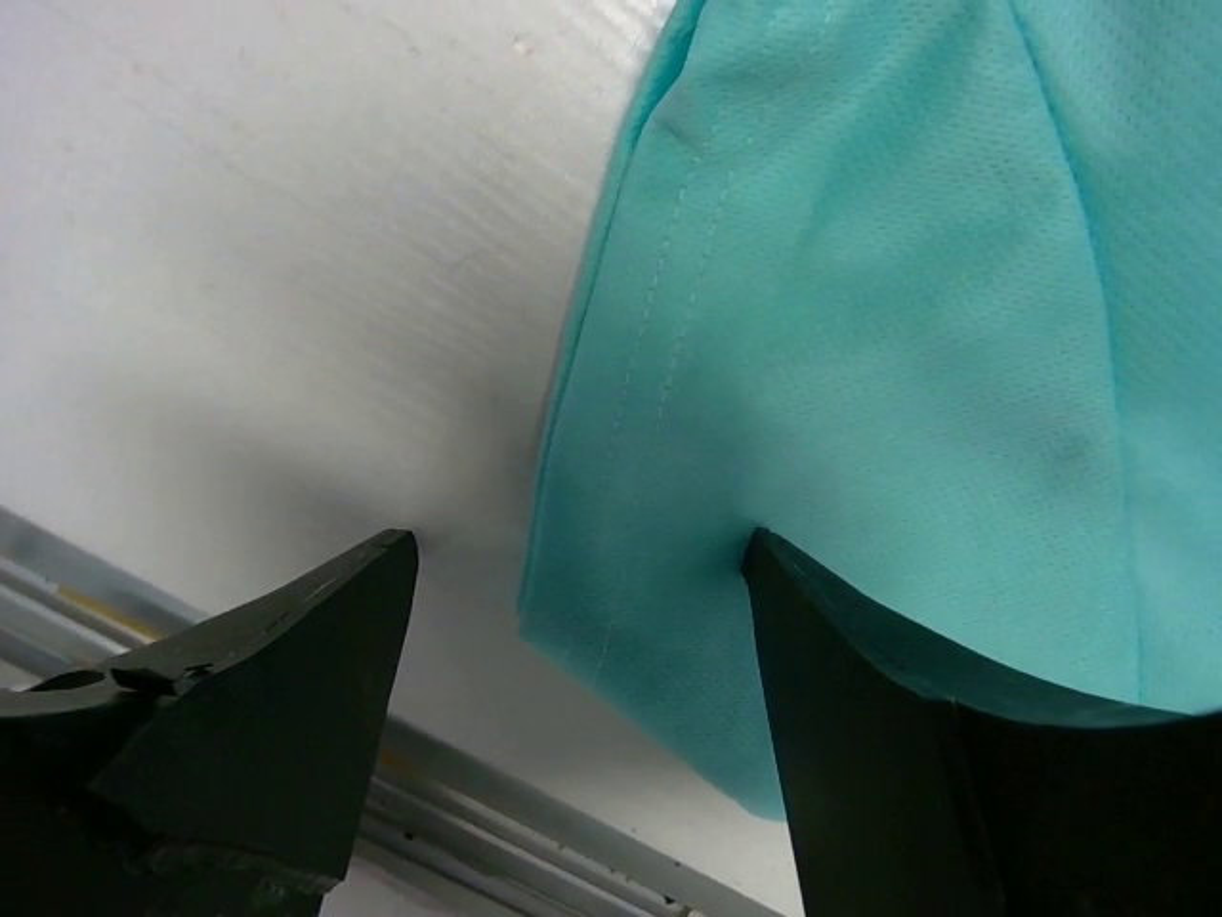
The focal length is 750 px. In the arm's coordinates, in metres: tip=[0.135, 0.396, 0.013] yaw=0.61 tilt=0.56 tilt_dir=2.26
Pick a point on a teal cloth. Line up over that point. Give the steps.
Teal cloth: at (898, 323)
Going straight down, the gripper lands at: (579, 553)
Gap right in the image ≈ 0.056 m
Gap up in the image ≈ 0.047 m
Image right, in the arm's axes = (cos(yaw), sin(yaw)) = (cos(0.61), sin(0.61)) = (0.820, 0.573)
Image up, in the arm's axes = (-sin(yaw), cos(yaw)) = (-0.573, 0.820)
Move = gap right × image right + gap up × image up = 0.056 × (0.820, 0.573) + 0.047 × (-0.573, 0.820) = (0.019, 0.071) m
Goal = tip + move = (0.135, 0.396) + (0.019, 0.071) = (0.154, 0.467) m
Distance to move = √(0.019² + 0.071²) = 0.073 m
Lined up to begin with (within 0.02 m)? 0.073 ≥ 0.02, so no
